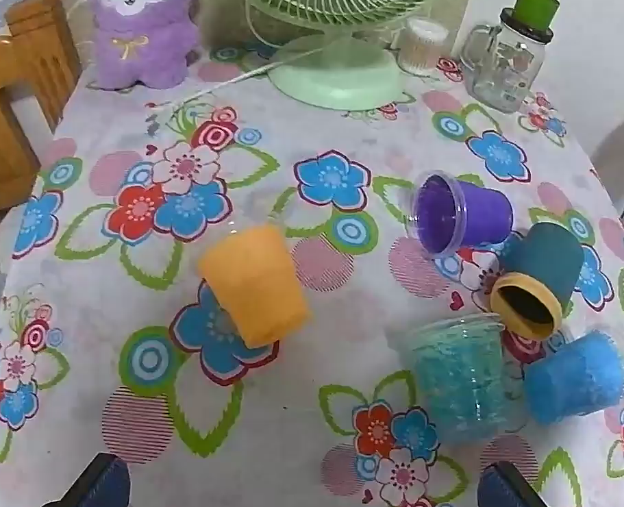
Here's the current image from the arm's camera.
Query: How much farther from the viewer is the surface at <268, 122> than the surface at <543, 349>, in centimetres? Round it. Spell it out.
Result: twelve centimetres
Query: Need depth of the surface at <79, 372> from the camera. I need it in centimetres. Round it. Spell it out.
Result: twenty-nine centimetres
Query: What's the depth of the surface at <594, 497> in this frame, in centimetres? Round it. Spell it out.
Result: twenty-six centimetres
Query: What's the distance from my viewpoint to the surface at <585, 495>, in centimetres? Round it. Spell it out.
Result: twenty-six centimetres
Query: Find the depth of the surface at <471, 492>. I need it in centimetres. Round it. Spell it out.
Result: twenty-seven centimetres
